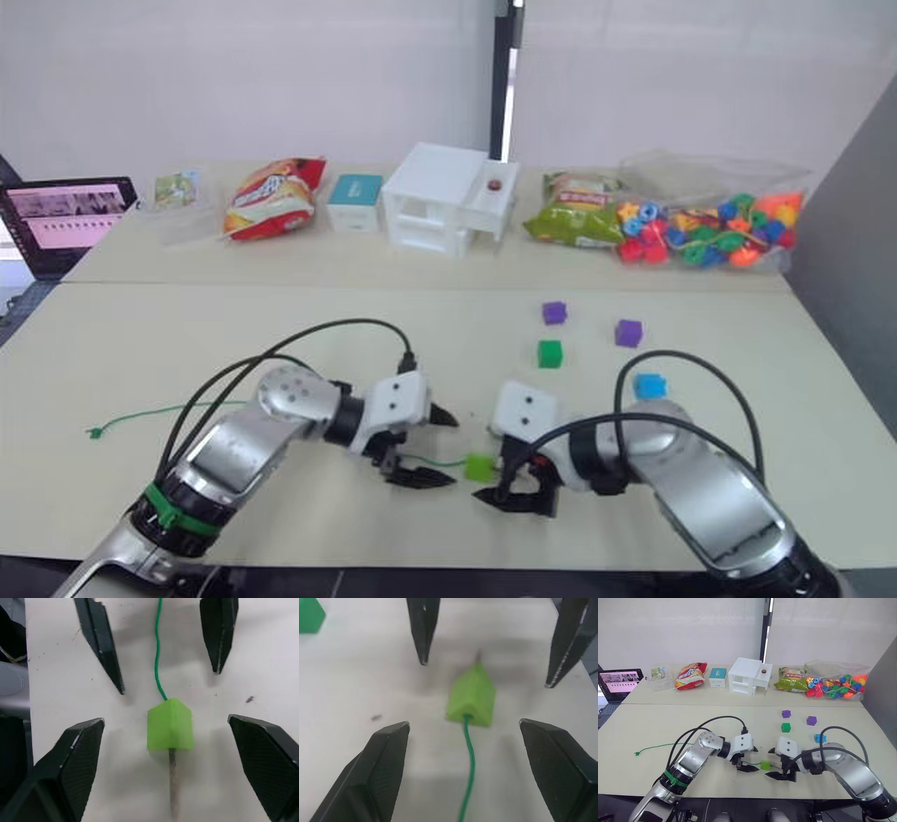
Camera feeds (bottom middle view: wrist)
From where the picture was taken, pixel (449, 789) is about 102 mm away.
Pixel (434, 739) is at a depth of 117 mm.
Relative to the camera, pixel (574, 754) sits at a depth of 63 mm.
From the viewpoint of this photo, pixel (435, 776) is 105 mm away.
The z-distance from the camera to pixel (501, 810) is 94 mm.
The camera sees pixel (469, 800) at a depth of 99 mm.
